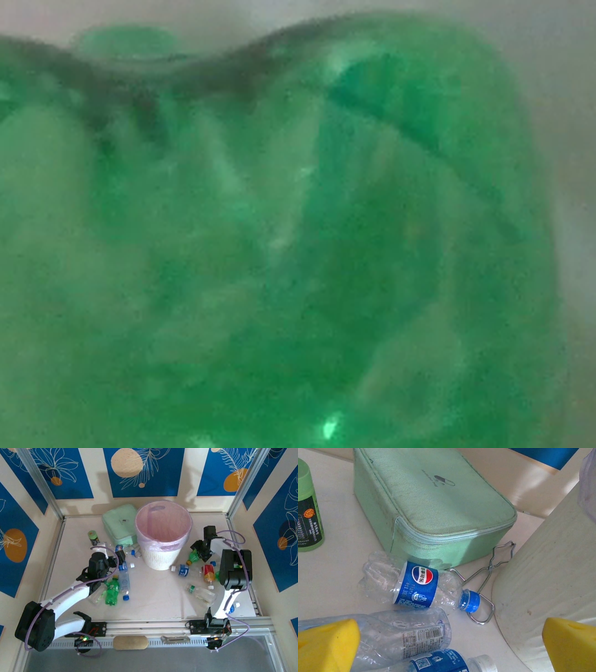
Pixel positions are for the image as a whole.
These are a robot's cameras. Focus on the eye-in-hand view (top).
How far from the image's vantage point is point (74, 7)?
100 mm

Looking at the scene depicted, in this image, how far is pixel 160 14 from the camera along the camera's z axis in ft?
0.320

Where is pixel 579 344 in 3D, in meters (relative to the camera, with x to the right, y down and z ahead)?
(0.029, 0.013, 0.094)

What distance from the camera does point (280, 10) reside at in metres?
0.094

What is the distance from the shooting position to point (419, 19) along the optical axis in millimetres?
91

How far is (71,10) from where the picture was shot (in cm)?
10.0

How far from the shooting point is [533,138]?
0.091 meters

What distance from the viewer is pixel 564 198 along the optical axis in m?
0.092

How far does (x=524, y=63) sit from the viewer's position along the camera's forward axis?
0.294 ft

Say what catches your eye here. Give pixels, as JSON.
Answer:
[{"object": "green bottle", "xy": [146, 347]}]
